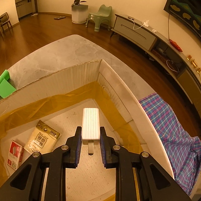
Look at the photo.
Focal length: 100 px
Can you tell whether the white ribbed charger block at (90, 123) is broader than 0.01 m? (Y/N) Y.
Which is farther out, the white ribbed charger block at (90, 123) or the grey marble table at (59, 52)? grey marble table
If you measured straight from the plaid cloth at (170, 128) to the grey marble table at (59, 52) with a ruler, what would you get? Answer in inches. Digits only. 18.6
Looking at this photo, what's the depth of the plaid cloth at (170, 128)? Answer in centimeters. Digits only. 22.0
